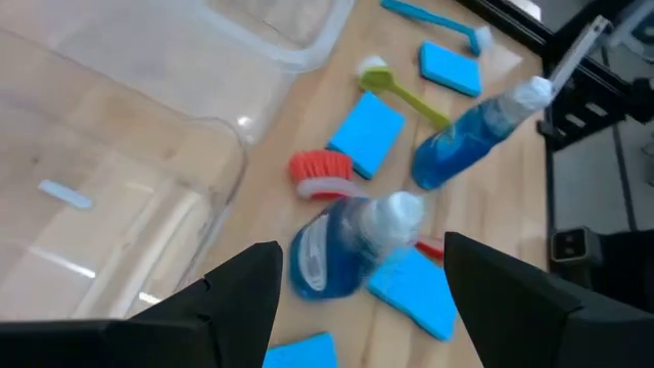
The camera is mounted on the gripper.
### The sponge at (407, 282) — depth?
33.3 centimetres

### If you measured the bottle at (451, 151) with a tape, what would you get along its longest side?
16.8 centimetres

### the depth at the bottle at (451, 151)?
35.0 centimetres

